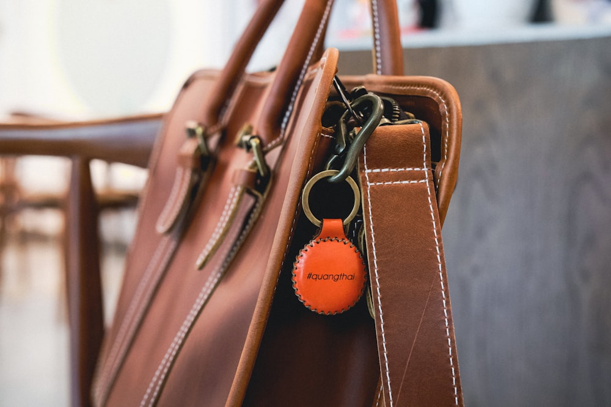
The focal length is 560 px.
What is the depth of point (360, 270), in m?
0.310
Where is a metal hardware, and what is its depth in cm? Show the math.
Location: (357, 137)
Edges: (333, 182), (374, 94)
Apparent size = sqrt((374 - 333)**2 + (182 - 94)**2) = 97 px
Actual size ~ 5.3 cm
Depth = focal length * actual size / apparent size = 560 * 5.3 / 97 = 30.6 cm
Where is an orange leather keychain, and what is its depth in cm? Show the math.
Location: (329, 261)
Edges: (329, 313), (330, 169)
Apparent size = sqrt((330 - 329)**2 + (313 - 169)**2) = 144 px
Actual size ~ 7.9 cm
Depth = focal length * actual size / apparent size = 560 * 7.9 / 144 = 30.7 cm
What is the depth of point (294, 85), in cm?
41.3
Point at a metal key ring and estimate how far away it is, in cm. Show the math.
Location: (311, 185)
Edges: (301, 197), (360, 195)
Apparent size = sqrt((360 - 301)**2 + (197 - 195)**2) = 59 px
Actual size ~ 3.2 cm
Depth = focal length * actual size / apparent size = 560 * 3.2 / 59 = 30.4 cm
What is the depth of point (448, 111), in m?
0.320
